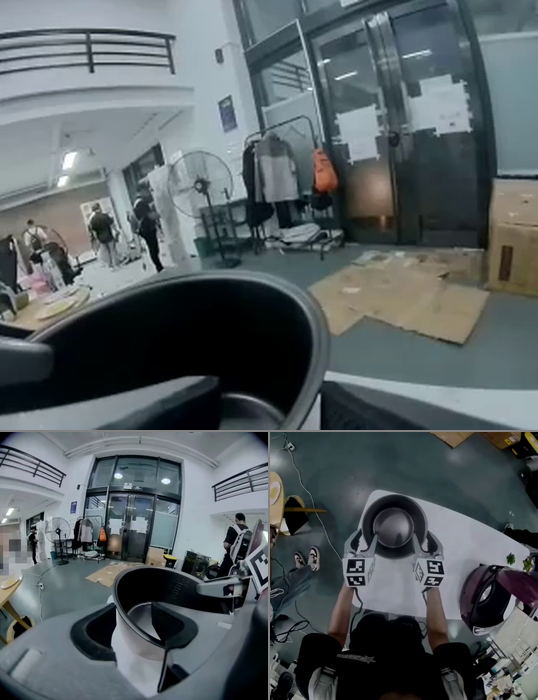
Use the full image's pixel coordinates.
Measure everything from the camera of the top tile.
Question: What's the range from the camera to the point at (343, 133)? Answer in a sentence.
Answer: The range from the camera to the point at (343, 133) is 2.8m.

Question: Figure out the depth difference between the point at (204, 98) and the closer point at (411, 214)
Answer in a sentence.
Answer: The depth of the point at (204, 98) exceeds that of the point at (411, 214) by 1.2m.

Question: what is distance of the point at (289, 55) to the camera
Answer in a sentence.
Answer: Looking through the camera, the point at (289, 55) is about 3.0m away.

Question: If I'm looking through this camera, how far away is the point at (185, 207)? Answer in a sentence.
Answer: In this image, the depth of the point at (185, 207) is roughly 3.8m.

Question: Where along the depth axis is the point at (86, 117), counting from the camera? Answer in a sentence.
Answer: The point at (86, 117) has a depth from the camera of 2.9m.

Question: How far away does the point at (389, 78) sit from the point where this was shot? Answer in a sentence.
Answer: The camera is separated from the point at (389, 78) by 2.3m.

